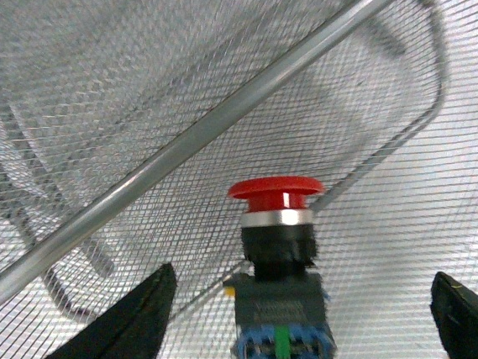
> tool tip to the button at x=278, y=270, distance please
0.2 inches away.
